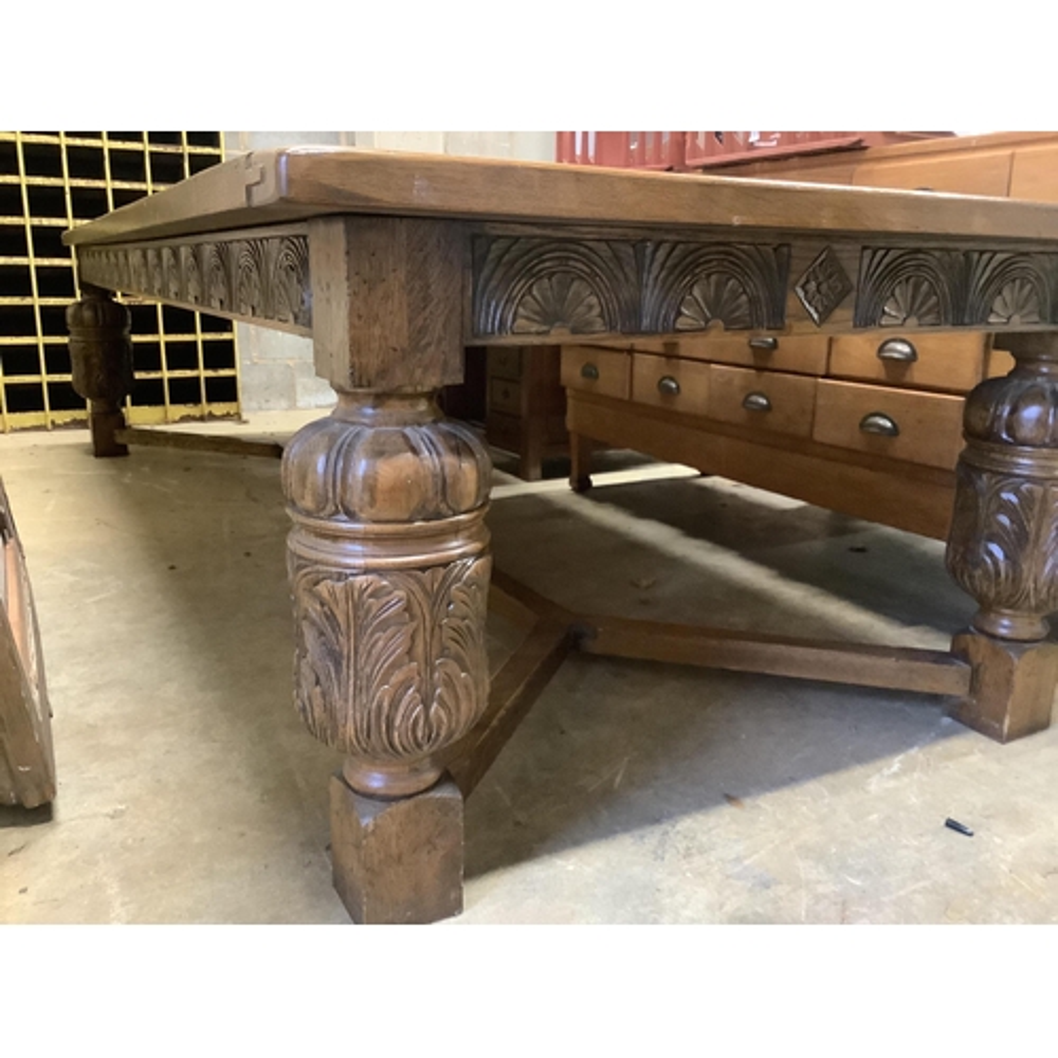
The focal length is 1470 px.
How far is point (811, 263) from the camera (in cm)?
161.9
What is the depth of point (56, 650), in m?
2.22
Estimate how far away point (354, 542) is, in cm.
144.6
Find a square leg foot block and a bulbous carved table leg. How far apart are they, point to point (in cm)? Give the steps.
Square leg foot block: at (398, 853), depth ≈ 155.0 cm
Bulbous carved table leg: at (390, 635), depth ≈ 146.1 cm
Gap across the image ≈ 23.6 cm
Depth gap = 155.0 − 146.1 = 8.9 cm
Total distance = √(gap across the image² + depth gap²) = √(23.6² + 8.9²) = 25.2 cm
